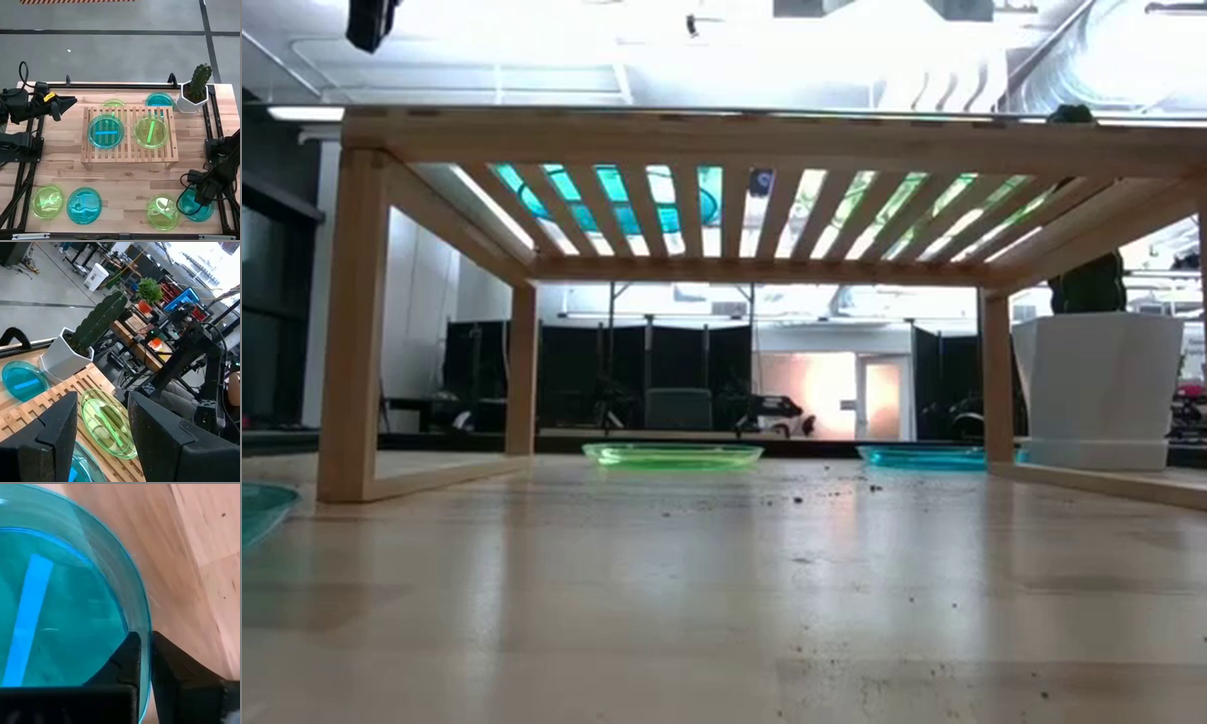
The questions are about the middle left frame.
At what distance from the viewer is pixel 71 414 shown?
0.256ft

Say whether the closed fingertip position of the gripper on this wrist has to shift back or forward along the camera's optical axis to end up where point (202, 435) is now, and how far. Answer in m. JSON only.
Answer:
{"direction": "back", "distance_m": 0.041}

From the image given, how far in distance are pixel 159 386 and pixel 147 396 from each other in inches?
2.00

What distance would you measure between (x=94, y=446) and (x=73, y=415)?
315mm

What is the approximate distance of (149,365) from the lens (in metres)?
1.790

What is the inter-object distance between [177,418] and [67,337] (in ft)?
2.107

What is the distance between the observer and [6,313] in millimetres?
2386

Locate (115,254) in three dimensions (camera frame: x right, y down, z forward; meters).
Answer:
(-0.135, -2.621, 5.330)

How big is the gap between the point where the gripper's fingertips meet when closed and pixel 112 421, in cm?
36.6

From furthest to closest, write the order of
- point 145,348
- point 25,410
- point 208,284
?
point 208,284
point 145,348
point 25,410

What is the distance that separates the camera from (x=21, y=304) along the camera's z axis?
9.030ft

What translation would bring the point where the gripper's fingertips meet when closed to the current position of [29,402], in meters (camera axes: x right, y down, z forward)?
(-0.139, 0.047, 0.222)

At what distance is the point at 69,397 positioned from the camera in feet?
0.300

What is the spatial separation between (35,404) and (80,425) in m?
0.090

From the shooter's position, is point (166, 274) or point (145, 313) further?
point (166, 274)

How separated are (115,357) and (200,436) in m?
2.773

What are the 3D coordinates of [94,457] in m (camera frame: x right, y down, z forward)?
(-0.042, 0.159, 0.354)

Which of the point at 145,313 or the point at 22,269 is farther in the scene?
the point at 22,269

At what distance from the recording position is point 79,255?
560.1 cm

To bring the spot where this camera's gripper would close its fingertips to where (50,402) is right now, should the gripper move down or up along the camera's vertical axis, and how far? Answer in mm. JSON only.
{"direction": "down", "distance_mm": 53}

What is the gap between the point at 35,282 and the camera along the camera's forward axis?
11.720ft

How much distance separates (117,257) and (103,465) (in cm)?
566.2

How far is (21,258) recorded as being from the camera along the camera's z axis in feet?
11.740

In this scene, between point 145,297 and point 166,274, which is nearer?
point 145,297

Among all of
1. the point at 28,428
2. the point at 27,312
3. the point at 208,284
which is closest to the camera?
the point at 28,428

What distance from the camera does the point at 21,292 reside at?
3.015 meters

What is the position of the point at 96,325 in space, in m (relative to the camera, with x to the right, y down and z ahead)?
(-0.068, -0.105, 0.625)
